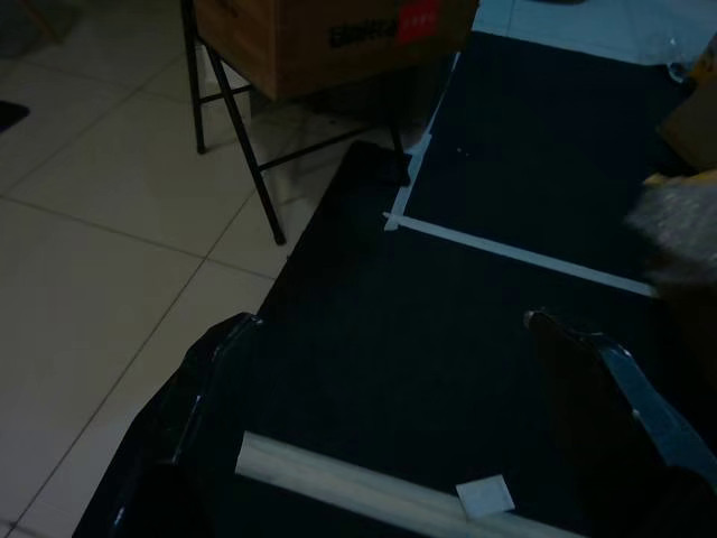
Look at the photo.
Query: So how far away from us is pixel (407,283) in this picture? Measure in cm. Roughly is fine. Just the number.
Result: 99
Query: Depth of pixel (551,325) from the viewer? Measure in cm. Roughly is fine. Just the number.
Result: 10
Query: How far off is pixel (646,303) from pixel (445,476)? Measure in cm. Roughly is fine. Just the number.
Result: 61
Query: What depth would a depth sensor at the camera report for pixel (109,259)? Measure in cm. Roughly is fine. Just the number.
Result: 99
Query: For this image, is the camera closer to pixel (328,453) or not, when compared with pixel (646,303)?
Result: Yes
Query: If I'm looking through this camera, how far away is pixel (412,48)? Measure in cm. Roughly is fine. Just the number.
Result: 83
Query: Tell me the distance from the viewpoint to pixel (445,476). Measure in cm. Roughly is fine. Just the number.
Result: 74
